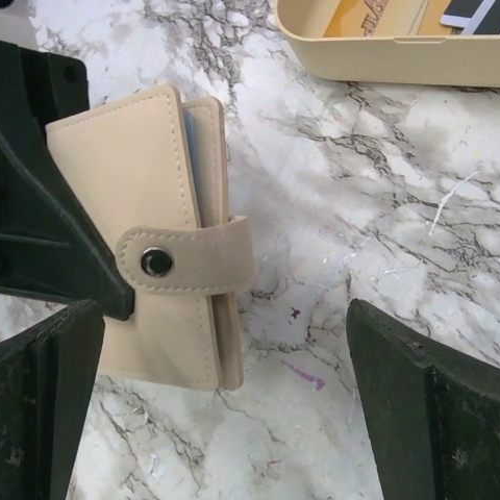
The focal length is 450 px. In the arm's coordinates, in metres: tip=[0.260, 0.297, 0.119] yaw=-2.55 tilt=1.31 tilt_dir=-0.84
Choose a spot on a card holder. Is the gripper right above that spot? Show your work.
Card holder: at (128, 168)
Where the gripper would land: (230, 314)
Offset right in the picture: about -0.025 m
Offset up in the picture: about 0.049 m
Picture right, in the arm's axes = (cos(yaw), sin(yaw)) = (cos(-2.55), sin(-2.55)) = (-0.830, -0.558)
Picture up, in the arm's axes = (-sin(yaw), cos(yaw)) = (0.558, -0.830)
Move = offset right * picture right + offset up * picture up = -0.025 * (-0.830, -0.558) + 0.049 * (0.558, -0.830) = (0.048, -0.027) m
Target = tip + move = (0.260, 0.297) + (0.048, -0.027) = (0.308, 0.270) m
Distance to move = sqrt(0.048^2 + (-0.027)^2) = 0.055 m
Lined up (within 0.02 m)? 0.055 >= 0.02, so no
